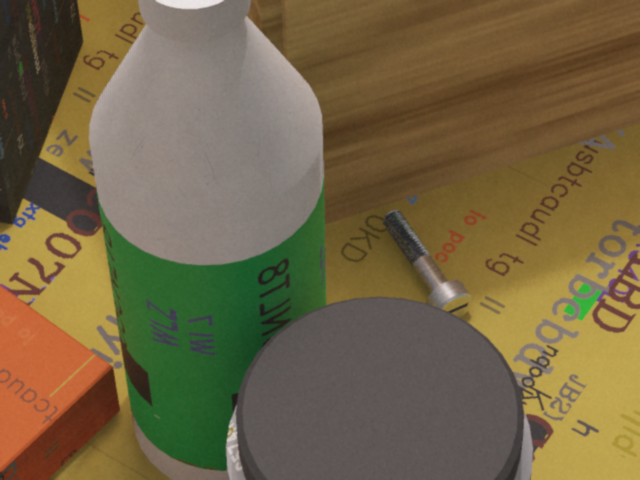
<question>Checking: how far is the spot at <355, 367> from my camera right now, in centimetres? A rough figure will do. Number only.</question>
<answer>61</answer>
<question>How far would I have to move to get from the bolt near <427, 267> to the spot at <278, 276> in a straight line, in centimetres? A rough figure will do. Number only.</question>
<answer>14</answer>
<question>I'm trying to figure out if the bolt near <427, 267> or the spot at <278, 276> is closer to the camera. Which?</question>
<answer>spot at <278, 276></answer>
